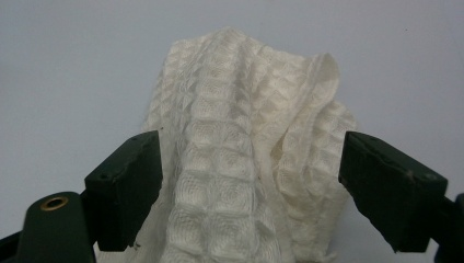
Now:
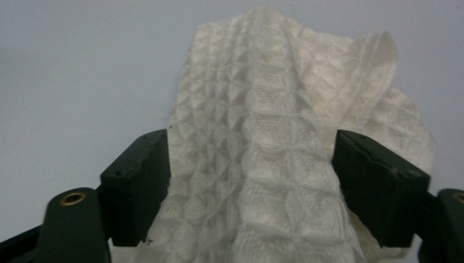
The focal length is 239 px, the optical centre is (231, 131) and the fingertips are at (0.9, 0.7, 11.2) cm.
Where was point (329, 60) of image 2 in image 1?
[284, 75]
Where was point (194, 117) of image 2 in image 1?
[162, 124]
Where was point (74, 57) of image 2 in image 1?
[63, 67]
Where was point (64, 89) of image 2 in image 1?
[51, 96]
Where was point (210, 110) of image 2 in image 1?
[173, 117]
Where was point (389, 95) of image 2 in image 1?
[332, 107]
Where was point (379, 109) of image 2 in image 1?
[323, 118]
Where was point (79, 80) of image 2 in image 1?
[66, 88]
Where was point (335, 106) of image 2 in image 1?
[284, 115]
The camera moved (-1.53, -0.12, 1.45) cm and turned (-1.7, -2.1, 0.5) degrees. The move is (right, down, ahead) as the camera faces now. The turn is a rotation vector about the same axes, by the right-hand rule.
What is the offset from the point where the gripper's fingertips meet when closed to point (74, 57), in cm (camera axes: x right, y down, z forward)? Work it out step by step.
Same point in image 1: (63, 67)
Lens distortion: small
With the camera's turn undone = (63, 67) rotated by (1.7, 2.1, -0.5) degrees = (74, 62)
Shift in y = 62 - 57 = 5 px, too small to triangulate
Depth by eye ≈ 18.3 cm
Right of the camera = (x - centre x) · depth / focal length = (74 - 231) · 18.3 / 239 = -12.0 cm
Down from the camera = (y - centre y) · depth / focal length = (57 - 131) · 18.3 / 239 = -5.7 cm
From the fingertips = (right, down, depth) - fingertips = (-12.0, -5.7, 18.3) - (0.9, 0.7, 11.2) = (-12.9, -6.4, 7.1) cm
If I closed now, would that point be between the fingertips? no
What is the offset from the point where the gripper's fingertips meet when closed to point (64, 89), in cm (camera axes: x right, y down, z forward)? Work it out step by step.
Same point in image 1: (51, 96)
Lens distortion: small
With the camera's turn undone = (51, 96) rotated by (1.7, 2.1, -0.5) degrees = (63, 91)
Shift in y = 91 - 89 = 2 px, too small to triangulate
Depth by eye ≈ 16.7 cm
Right of the camera = (x - centre x) · depth / focal length = (64 - 231) · 16.7 / 239 = -11.7 cm
Down from the camera = (y - centre y) · depth / focal length = (89 - 131) · 16.7 / 239 = -2.9 cm
From the fingertips = (right, down, depth) - fingertips = (-11.7, -2.9, 16.7) - (0.9, 0.7, 11.2) = (-12.6, -3.6, 5.5) cm
If I closed now, would that point be between the fingertips? no
